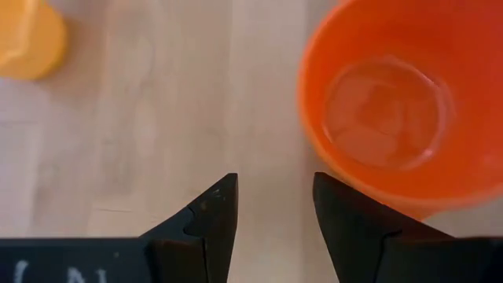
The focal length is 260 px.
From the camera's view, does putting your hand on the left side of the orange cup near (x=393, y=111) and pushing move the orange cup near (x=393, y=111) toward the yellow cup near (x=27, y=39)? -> no
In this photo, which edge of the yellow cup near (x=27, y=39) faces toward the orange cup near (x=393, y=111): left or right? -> right
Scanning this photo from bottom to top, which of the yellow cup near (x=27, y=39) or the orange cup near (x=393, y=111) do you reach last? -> the yellow cup
